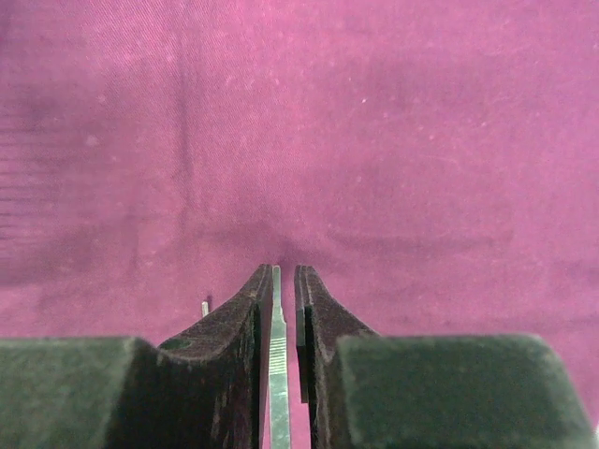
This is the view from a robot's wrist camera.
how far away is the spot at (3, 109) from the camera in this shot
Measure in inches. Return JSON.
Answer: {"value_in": 5.2}
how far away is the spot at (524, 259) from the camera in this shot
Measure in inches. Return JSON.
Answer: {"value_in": 8.2}
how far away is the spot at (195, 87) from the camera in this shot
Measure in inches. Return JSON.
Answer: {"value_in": 5.7}
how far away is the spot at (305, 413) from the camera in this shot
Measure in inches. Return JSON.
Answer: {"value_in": 8.0}
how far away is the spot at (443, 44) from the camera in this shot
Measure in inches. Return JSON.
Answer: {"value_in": 6.4}
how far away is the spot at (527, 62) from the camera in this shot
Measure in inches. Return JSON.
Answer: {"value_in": 6.9}
